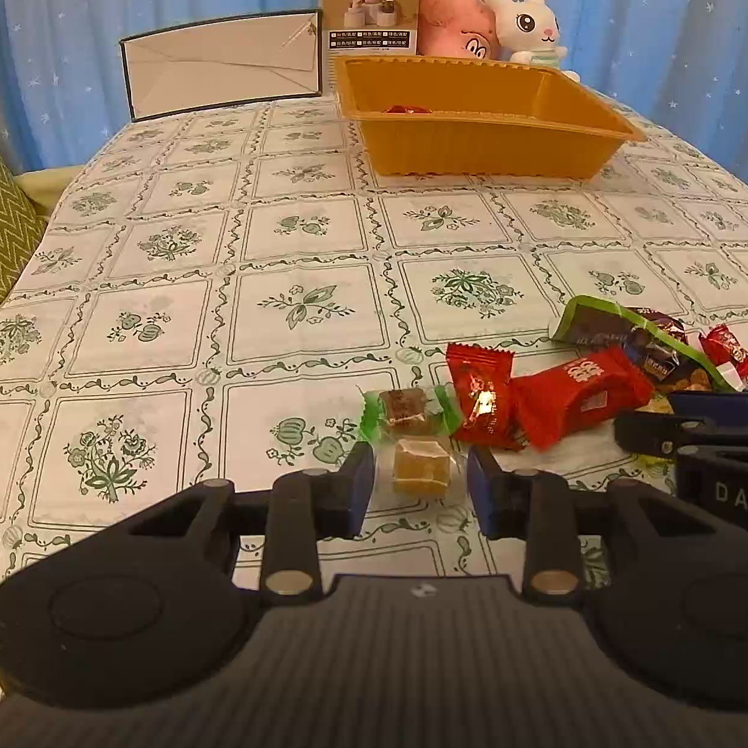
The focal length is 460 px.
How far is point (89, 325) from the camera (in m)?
0.22
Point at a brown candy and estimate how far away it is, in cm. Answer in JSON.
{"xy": [407, 408], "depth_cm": 18.9}
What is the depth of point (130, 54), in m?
0.41
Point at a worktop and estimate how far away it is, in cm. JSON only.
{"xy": [161, 298], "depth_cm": 24.5}
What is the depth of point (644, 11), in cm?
68.2
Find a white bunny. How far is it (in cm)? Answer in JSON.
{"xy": [527, 22], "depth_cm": 51.6}
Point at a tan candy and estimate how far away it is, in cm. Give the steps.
Position in the image: (421, 475)
Edge pixels: (394, 463), (452, 468)
Size in pixels = √((452 − 394)² + (468 − 463)²) = 58 px
Actual size ≈ 2.1 cm
Distance from the camera = focal length × actual size ÷ size in pixels = 460 × 2.1 ÷ 58 = 16.7 cm
